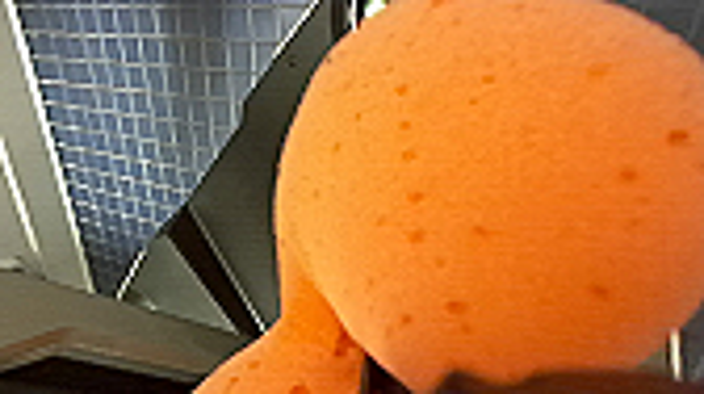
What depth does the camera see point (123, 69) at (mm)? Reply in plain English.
I'd estimate 751mm.

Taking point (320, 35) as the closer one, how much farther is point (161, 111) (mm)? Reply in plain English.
Roughly 463mm farther from the camera.

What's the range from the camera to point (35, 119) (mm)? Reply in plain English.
Maybe 905mm.

